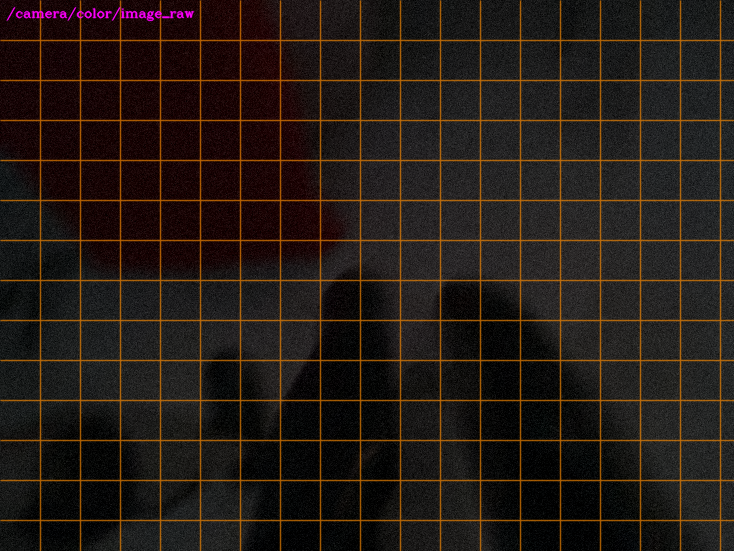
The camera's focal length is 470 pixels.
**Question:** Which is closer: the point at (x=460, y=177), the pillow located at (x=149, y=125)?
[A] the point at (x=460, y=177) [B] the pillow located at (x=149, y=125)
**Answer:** B

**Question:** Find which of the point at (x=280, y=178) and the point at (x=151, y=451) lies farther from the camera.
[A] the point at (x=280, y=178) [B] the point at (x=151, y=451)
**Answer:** A

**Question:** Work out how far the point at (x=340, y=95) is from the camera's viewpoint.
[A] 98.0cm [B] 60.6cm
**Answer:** B

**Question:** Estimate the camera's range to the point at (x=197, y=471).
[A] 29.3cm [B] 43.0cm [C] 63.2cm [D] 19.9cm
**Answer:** B

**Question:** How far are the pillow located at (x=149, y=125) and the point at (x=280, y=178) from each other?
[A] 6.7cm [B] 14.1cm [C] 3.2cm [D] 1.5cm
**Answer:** B

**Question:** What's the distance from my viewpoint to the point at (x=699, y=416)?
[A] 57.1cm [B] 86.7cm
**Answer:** A

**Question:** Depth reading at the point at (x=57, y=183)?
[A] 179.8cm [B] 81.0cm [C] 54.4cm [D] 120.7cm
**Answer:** C

